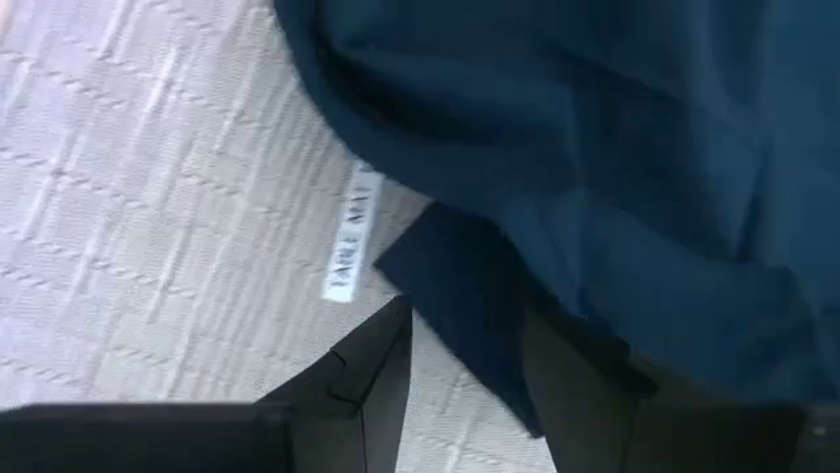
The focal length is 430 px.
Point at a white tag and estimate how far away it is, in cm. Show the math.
Position in the image: (365, 179)
Opposite edges: (336, 302), (369, 166)
Apparent span = √((369 − 336)² + (302 − 166)²) = 140 px
Physical span ≈ 4.6 cm
Depth = focal length × physical span / apparent span = 430 × 4.6 / 140 = 14.1 cm
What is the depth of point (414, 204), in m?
0.14
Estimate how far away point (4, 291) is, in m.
0.12
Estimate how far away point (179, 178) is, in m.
0.13
